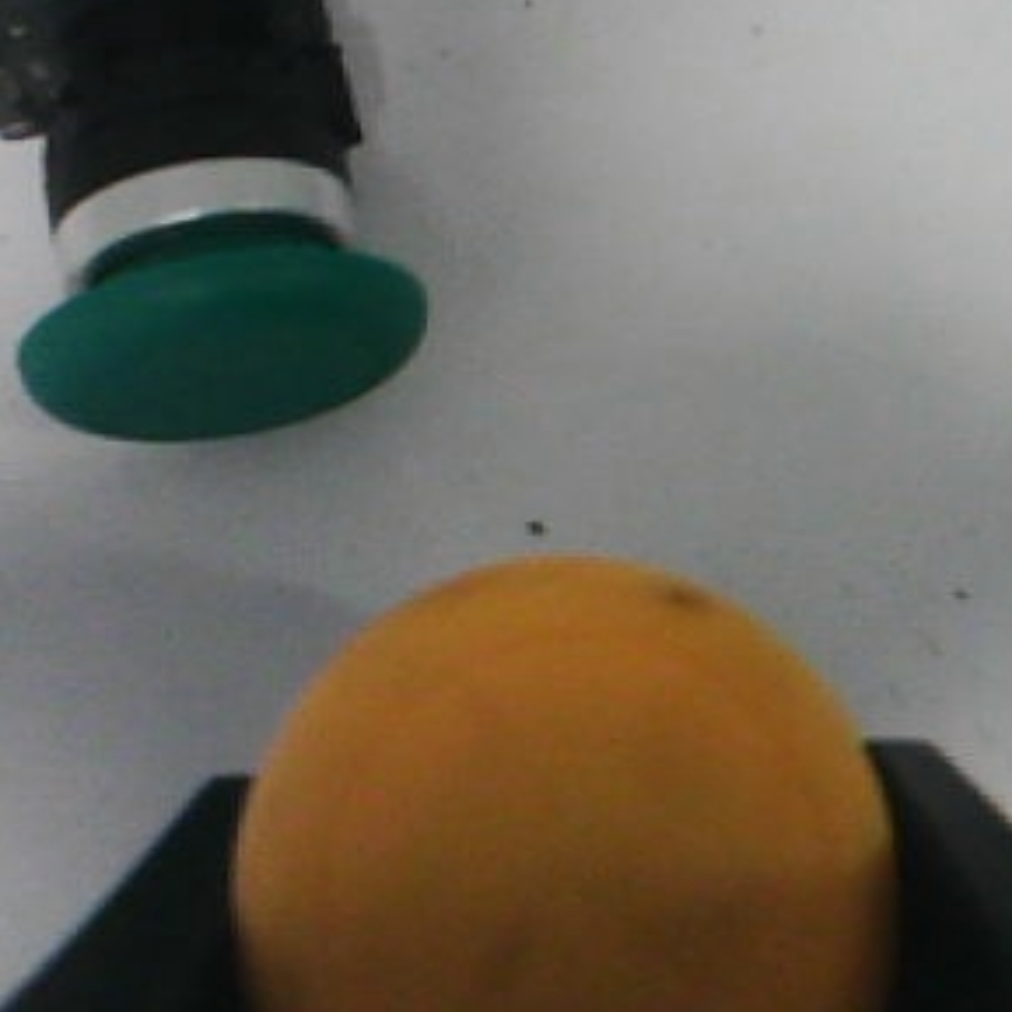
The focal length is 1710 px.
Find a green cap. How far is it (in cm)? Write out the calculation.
Location: (208, 337)
Edge pixels: (18, 358), (424, 304)
Size in pixels = √((424 - 18)² + (358 - 304)²) = 410 px
Physical size ≈ 3.7 cm
Depth = focal length × physical size / size in pixels = 1710 × 3.7 / 410 = 15.4 cm
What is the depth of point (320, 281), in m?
0.156
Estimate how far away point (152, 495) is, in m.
0.180
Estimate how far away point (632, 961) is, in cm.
9.1
